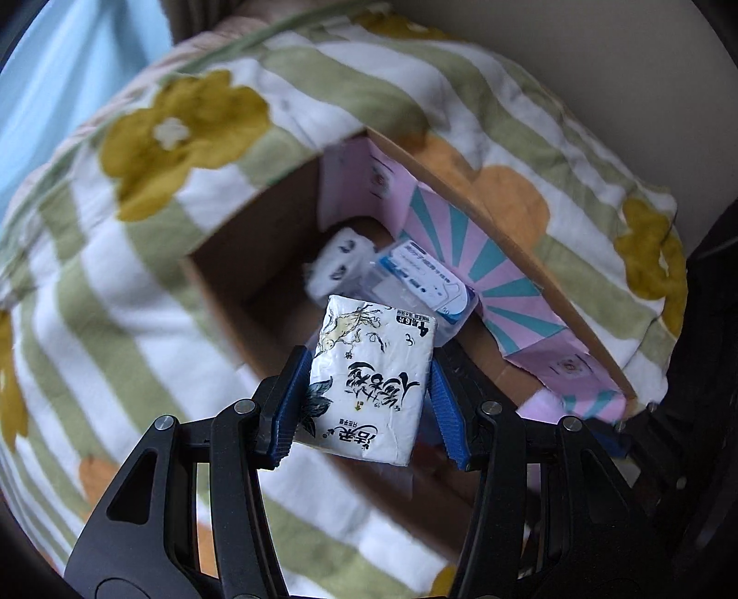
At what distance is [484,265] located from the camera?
0.669 ft

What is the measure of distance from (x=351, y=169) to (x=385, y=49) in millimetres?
247

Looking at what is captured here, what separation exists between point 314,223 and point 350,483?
20.5 centimetres

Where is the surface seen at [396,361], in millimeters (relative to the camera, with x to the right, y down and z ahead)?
(11, 30, 106)

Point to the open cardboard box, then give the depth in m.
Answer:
(259, 276), 0.236 m

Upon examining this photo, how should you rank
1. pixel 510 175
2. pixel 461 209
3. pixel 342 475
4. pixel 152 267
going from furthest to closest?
1. pixel 510 175
2. pixel 152 267
3. pixel 461 209
4. pixel 342 475

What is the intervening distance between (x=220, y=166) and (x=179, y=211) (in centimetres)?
6.3

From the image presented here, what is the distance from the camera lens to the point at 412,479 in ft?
0.536

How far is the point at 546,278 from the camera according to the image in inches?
6.41

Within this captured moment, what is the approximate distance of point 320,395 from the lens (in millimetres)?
98

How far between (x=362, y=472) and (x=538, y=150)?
1.405ft

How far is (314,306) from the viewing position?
9.80 inches

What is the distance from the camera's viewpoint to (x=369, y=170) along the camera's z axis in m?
0.236

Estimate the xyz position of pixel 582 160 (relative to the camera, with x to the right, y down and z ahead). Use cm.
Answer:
(35.2, -20.1, 33.7)

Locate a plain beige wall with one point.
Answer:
[599,55]

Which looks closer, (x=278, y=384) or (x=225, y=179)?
(x=278, y=384)

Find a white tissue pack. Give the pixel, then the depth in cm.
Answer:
[370, 382], 10.2 cm

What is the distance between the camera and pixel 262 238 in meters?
0.212

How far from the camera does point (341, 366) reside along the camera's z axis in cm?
10.3

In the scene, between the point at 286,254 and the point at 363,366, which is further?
the point at 286,254
